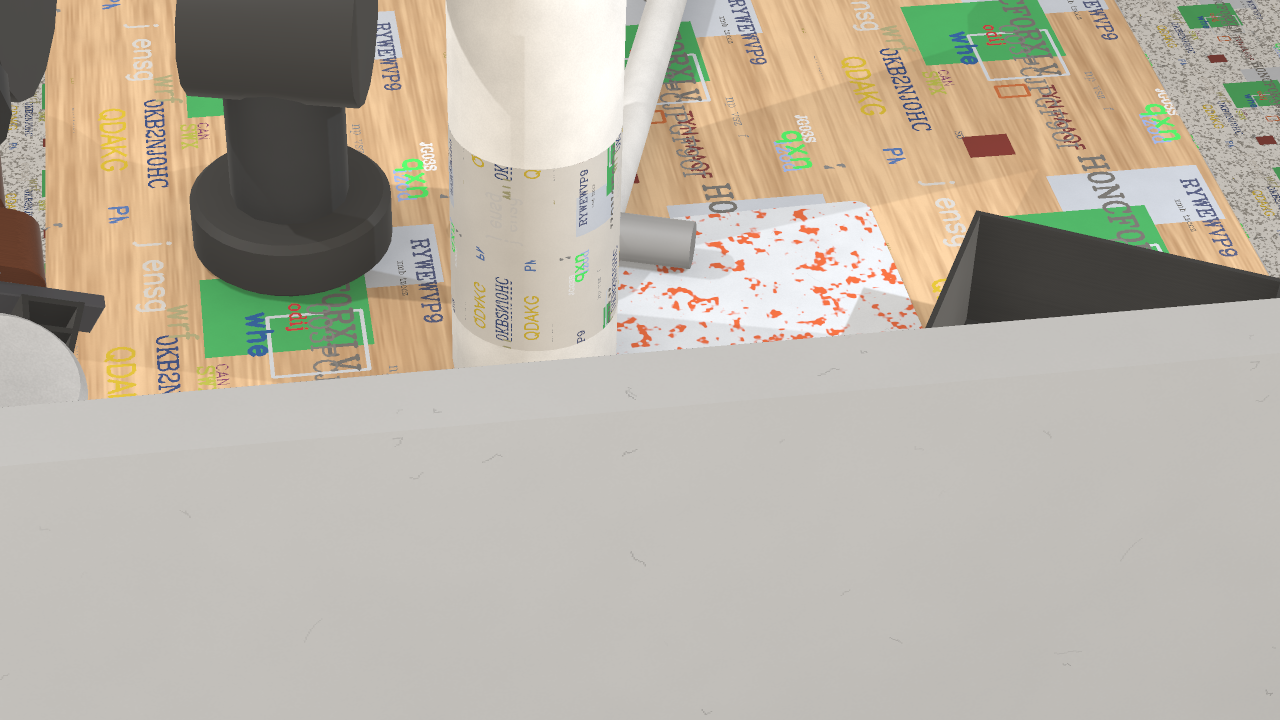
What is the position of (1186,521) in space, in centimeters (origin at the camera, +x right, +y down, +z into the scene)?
(13.4, 4.0, 66.8)

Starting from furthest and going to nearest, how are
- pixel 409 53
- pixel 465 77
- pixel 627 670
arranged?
pixel 409 53 → pixel 465 77 → pixel 627 670

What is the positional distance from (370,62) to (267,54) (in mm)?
78

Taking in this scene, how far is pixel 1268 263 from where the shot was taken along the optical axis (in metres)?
3.002

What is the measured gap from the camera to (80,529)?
0.609 m

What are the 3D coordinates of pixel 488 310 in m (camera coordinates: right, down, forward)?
(-0.078, -0.025, 1.397)

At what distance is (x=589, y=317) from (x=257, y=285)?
204mm

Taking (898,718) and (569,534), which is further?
(898,718)

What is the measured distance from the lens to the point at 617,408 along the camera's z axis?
24.19 inches

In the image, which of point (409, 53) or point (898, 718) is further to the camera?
point (409, 53)

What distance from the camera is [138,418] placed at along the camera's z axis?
0.607 m

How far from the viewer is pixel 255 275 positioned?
1489 mm

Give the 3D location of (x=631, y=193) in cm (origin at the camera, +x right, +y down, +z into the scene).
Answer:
(-0.5, -9.7, 158.4)

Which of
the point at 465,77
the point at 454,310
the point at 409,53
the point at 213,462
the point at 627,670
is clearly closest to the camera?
the point at 213,462

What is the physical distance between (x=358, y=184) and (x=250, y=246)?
7.9cm

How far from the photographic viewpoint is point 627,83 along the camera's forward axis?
5.343ft

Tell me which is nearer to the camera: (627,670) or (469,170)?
(627,670)

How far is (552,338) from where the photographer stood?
1.403m

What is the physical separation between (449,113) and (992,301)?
0.329 meters

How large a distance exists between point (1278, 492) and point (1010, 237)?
0.794 m

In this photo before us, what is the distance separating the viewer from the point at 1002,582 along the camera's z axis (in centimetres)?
67.0

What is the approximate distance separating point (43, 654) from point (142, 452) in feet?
0.214

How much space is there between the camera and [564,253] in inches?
53.93
